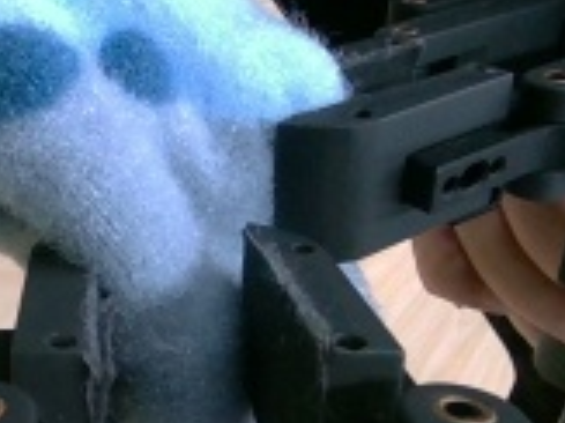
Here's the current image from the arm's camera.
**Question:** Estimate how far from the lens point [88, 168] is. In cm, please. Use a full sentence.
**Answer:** The z-distance from the camera to point [88, 168] is 9.6 cm.

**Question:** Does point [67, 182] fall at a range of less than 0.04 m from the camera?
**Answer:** No

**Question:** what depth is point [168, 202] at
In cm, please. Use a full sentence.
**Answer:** Looking through the camera, point [168, 202] is about 10.0 cm away.

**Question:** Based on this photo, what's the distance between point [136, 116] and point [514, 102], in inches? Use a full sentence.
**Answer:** Between point [136, 116] and point [514, 102], the distance is 2.5 in.

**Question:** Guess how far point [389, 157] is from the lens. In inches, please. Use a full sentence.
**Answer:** In camera coordinates, point [389, 157] has a depth of 5.0 in.

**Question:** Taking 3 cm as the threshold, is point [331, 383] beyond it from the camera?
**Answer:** Yes

